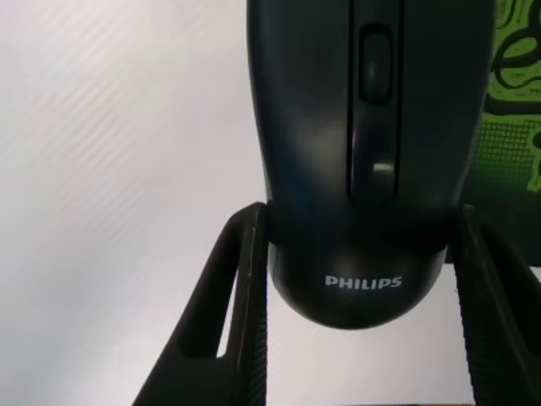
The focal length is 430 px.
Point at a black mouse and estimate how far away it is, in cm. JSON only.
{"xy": [368, 64], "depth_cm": 9.5}
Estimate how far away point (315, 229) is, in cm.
11.1
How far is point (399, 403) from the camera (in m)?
0.331
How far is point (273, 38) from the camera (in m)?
0.097
